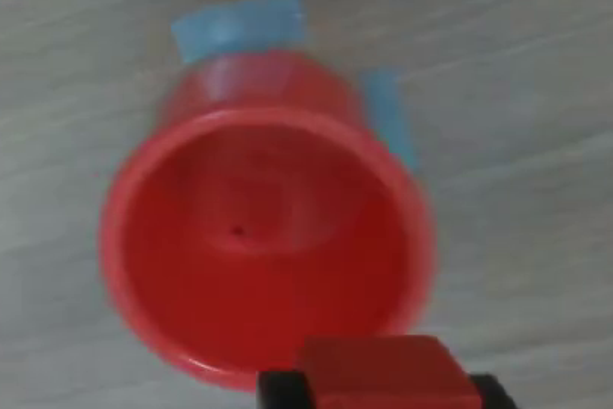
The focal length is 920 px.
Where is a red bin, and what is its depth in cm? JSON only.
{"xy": [264, 226], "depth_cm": 33.6}
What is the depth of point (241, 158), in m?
0.328
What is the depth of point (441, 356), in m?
0.154
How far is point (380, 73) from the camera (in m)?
0.319
